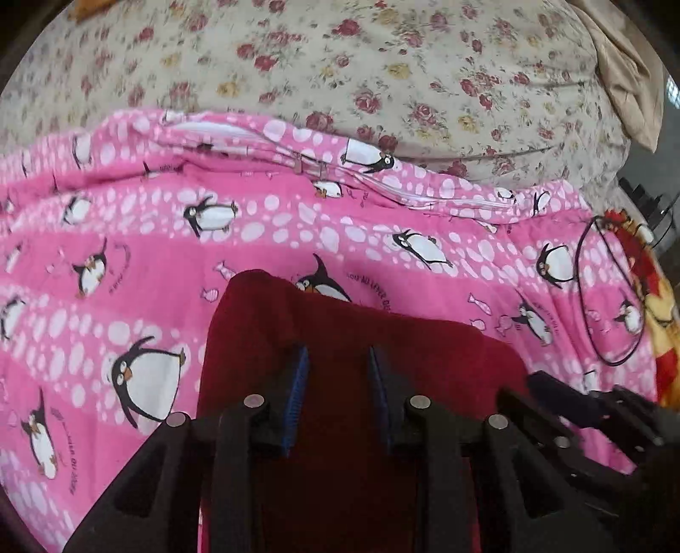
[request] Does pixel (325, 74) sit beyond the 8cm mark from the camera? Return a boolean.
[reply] true
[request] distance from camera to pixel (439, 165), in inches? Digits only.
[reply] 9.4
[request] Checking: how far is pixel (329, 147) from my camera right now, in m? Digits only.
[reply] 0.208
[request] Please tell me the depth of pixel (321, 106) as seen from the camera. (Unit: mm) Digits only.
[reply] 204
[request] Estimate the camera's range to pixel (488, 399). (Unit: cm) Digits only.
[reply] 10.1
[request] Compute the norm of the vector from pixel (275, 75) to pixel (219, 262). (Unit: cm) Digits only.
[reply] 19.3
